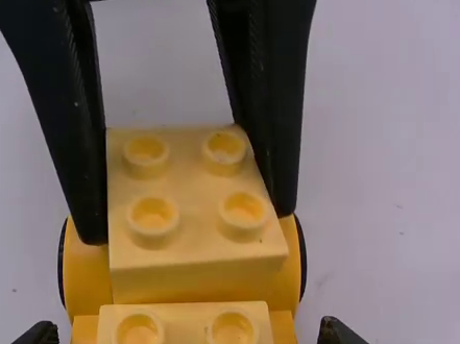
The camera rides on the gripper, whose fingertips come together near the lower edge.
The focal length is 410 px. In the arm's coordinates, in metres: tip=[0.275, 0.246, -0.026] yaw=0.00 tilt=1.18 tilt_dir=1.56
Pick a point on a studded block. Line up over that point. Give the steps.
Studded block: at (189, 242)
Where the gripper would land: (186, 343)
Error right in the picture ≈ 0.001 m
Error up in the picture ≈ 0.009 m
Picture right, in the arm's axes = (cos(yaw), sin(yaw)) = (cos(0.00), sin(0.00)) = (1.000, 0.000)
Picture up, in the arm's axes = (-sin(yaw), cos(yaw)) = (0.000, 1.000)
Move = error right · picture right + error up · picture up = 0.001 · (1.000, 0.000) + 0.009 · (0.000, 1.000) = (0.001, 0.009) m
Target = tip + move = (0.275, 0.246) + (0.001, 0.009) = (0.276, 0.255) m
Length of the move = √(0.001² + 0.009²) = 0.009 m
Lined up before the move (within 0.02 m)? 0.009 < 0.02, so yes
